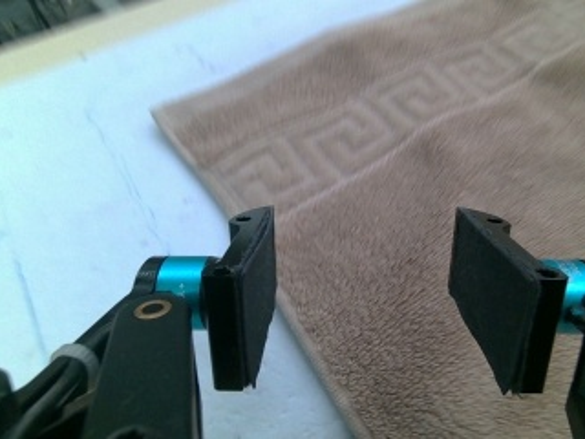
towel position in the image: 487,138
the surface at 238,342 depth from viewpoint: 0.076 m.
